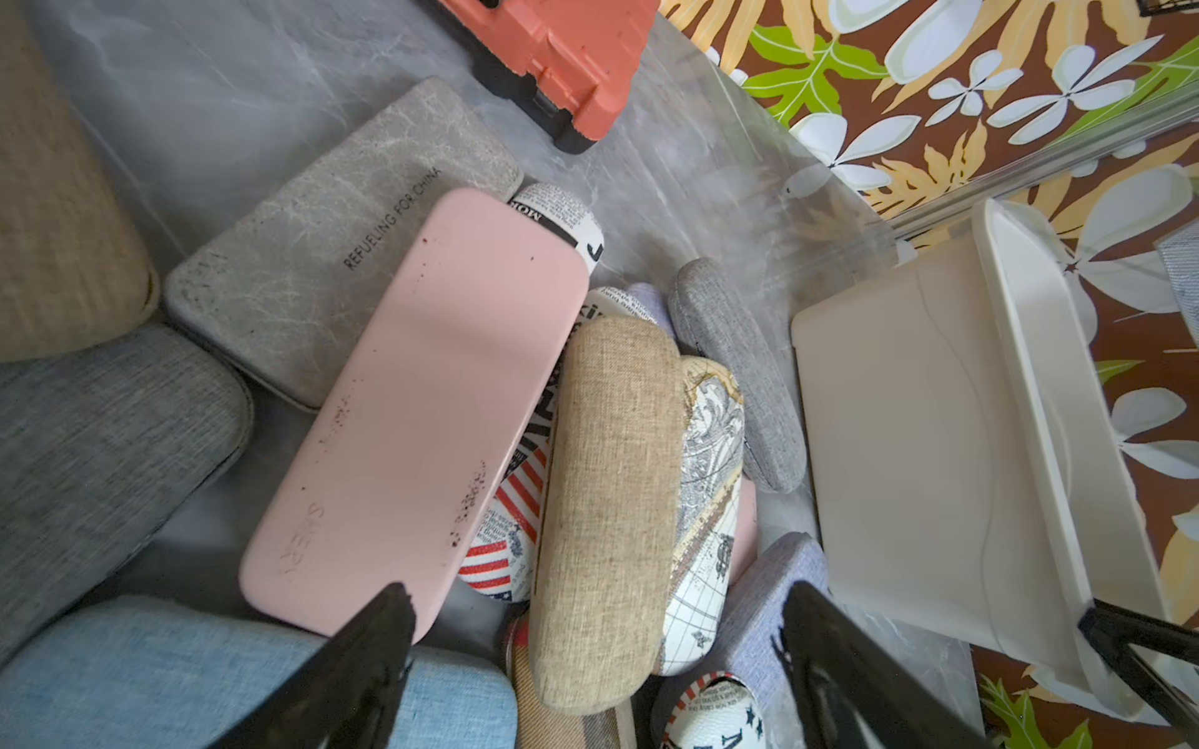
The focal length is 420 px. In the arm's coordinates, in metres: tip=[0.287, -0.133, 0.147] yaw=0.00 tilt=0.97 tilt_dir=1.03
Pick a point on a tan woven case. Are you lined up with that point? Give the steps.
Tan woven case: pixel (609, 506)
Spot straight below the gripper: (461, 570)
Offset right in the image ≈ 0.049 m
Offset up in the image ≈ 0.022 m
Image right, in the arm's axes = (cos(yaw), sin(yaw)) = (cos(0.00), sin(0.00)) = (1.000, 0.000)
Image up, in the arm's axes = (-sin(yaw), cos(yaw)) = (0.000, 1.000)
Move = offset right * image right + offset up * image up = 0.049 * (1.000, 0.000) + 0.022 * (0.000, 1.000) = (0.049, 0.022) m
New position = tip + move = (0.287, -0.133) + (0.049, 0.022) = (0.336, -0.111) m
Distance to move = sqrt(0.049^2 + 0.022^2) = 0.054 m
Lined up (within 0.02 m)? 0.054 >= 0.02, so no
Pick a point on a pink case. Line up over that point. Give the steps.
Pink case: pixel (421, 401)
Spot straight below the gripper: (461, 570)
Offset right in the image ≈ -0.025 m
Offset up in the image ≈ 0.057 m
Image right, in the arm's axes = (cos(yaw), sin(yaw)) = (cos(0.00), sin(0.00)) = (1.000, 0.000)
Image up, in the arm's axes = (-sin(yaw), cos(yaw)) = (0.000, 1.000)
Move = offset right * image right + offset up * image up = -0.025 * (1.000, 0.000) + 0.057 * (0.000, 1.000) = (-0.025, 0.057) m
New position = tip + move = (0.287, -0.133) + (-0.025, 0.057) = (0.262, -0.076) m
Distance to move = sqrt((-0.025)^2 + 0.057^2) = 0.062 m
Lined up before moving (within 0.02 m)? 0.062 >= 0.02, so no
